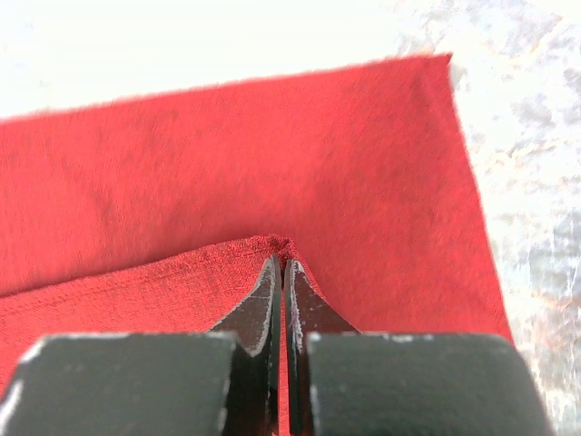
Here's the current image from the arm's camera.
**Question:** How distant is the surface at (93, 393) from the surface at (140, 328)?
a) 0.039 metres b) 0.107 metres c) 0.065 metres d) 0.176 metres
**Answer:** d

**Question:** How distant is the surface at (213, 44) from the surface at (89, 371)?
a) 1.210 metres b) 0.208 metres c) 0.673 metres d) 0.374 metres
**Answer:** b

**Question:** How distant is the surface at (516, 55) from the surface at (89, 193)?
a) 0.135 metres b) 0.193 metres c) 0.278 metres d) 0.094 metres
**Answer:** c

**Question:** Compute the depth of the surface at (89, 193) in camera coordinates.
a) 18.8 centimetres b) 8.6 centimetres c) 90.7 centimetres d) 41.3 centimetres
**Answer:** a

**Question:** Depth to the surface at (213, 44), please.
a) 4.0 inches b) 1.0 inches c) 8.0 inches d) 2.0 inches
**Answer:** c

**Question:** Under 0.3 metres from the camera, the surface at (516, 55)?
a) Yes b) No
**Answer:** a

